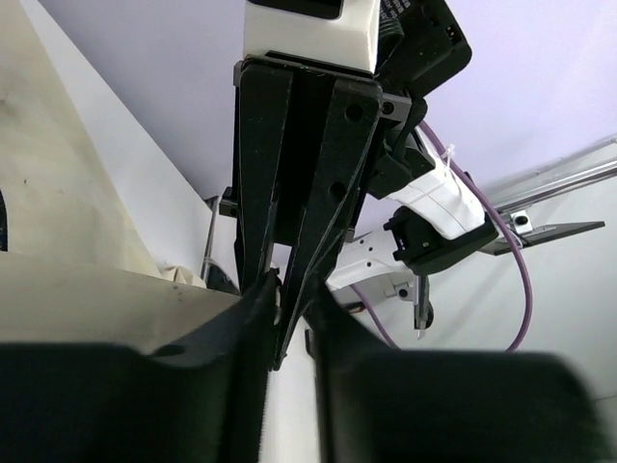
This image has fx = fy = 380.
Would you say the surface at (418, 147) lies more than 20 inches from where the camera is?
no
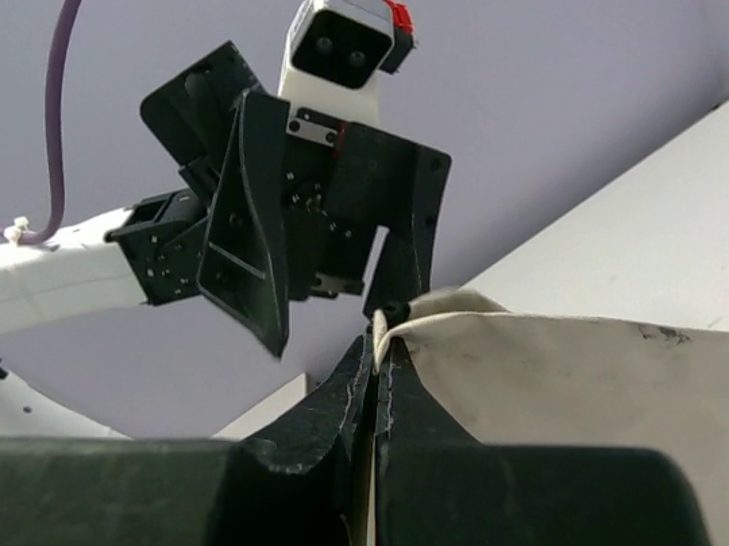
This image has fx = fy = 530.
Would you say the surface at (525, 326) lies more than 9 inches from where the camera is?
no
